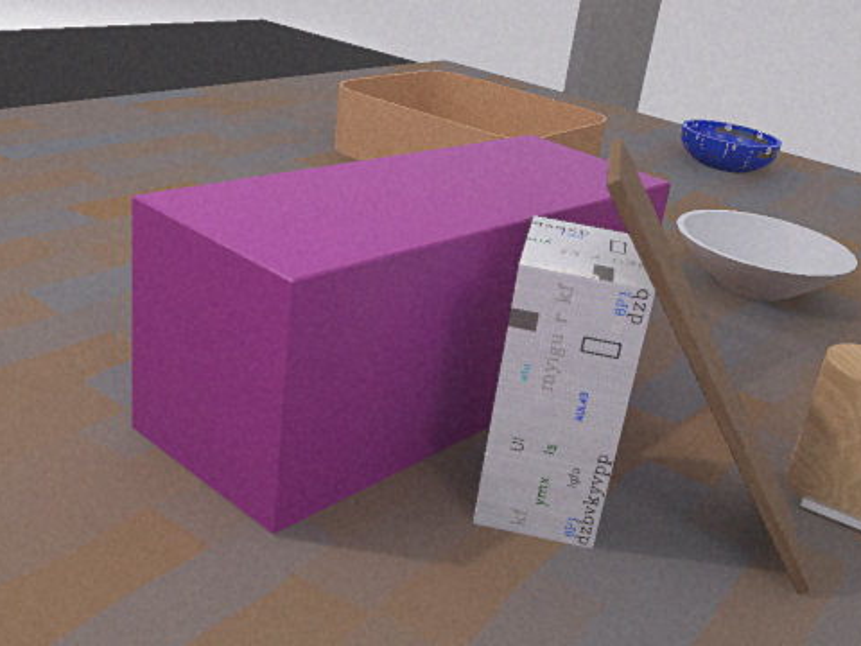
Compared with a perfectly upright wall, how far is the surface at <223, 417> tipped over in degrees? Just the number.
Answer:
0
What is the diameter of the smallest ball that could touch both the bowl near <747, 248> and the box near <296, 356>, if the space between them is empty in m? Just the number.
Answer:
0.113
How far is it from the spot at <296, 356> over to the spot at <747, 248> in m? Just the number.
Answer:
0.440
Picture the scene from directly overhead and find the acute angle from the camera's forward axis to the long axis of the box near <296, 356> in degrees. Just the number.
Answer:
39
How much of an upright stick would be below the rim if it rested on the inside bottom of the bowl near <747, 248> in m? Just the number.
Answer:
0.030
